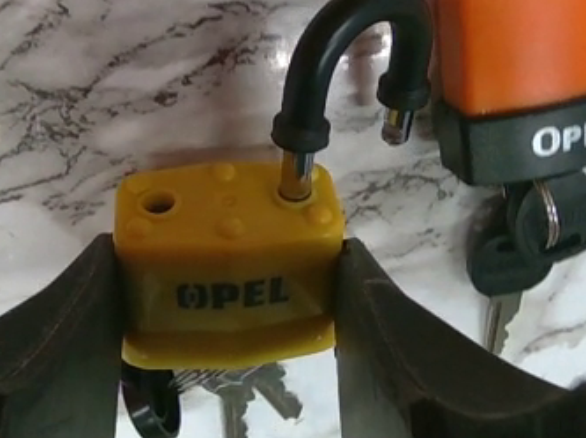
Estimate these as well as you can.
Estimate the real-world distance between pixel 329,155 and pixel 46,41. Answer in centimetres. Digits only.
6.7
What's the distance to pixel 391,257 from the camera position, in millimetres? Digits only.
180
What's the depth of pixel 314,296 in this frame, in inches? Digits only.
5.5
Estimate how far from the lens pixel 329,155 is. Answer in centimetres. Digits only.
16.1
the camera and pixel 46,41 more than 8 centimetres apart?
Yes.
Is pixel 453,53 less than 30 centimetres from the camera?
Yes.
